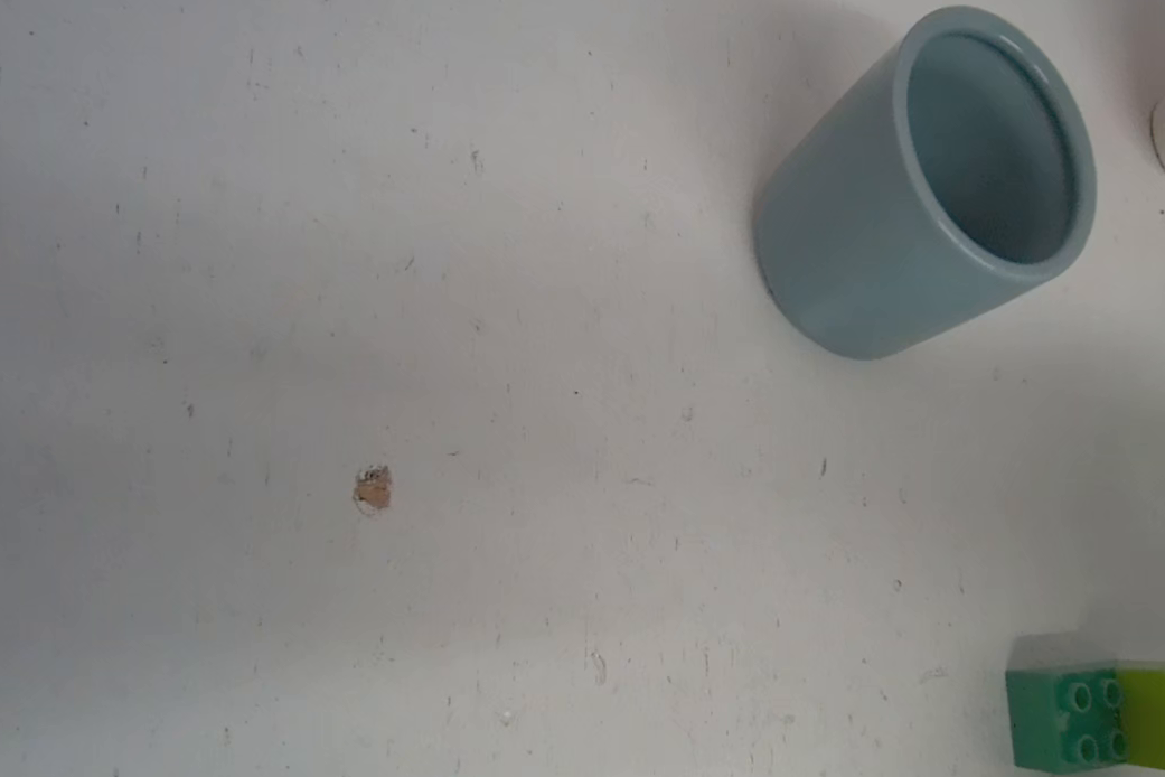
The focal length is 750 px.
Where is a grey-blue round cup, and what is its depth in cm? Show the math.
Position in the image: (927, 208)
Edge pixels: (835, 104), (1021, 293)
Size in pixels = √((1021 - 835)² + (293 - 104)²) = 265 px
Actual size ≈ 7.3 cm
Distance from the camera = focal length × actual size / size in pixels = 750 × 7.3 / 265 = 20.7 cm
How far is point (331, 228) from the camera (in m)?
0.21
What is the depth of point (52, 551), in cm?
17.1
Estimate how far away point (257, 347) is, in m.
0.20
